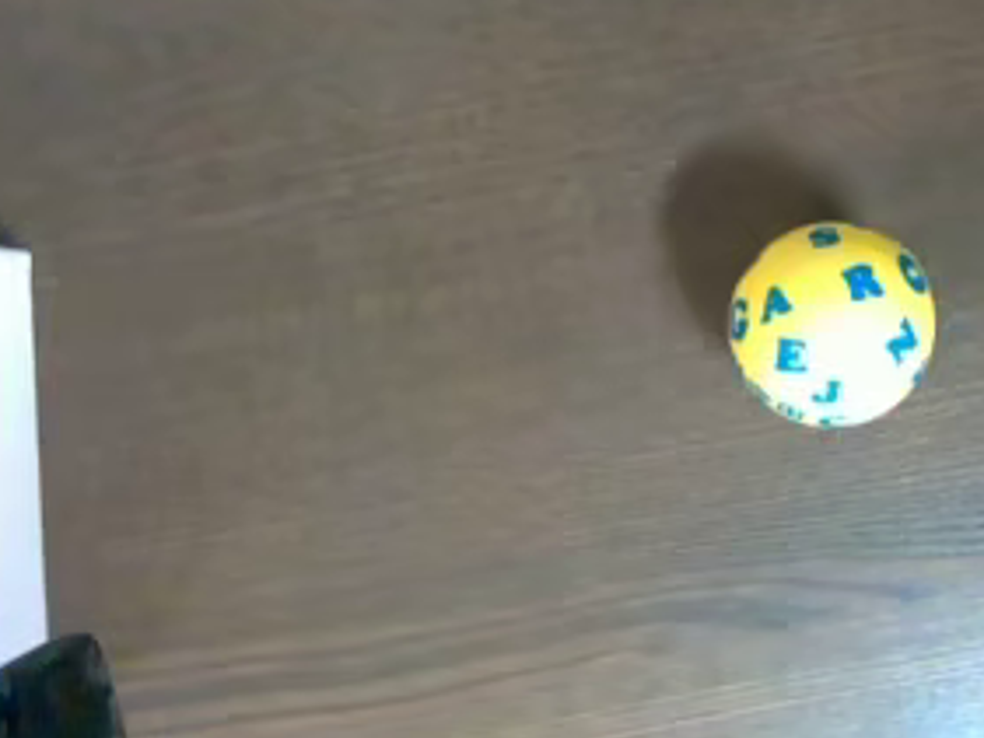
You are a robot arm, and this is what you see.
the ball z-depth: 13.5 inches
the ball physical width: 2.5 inches
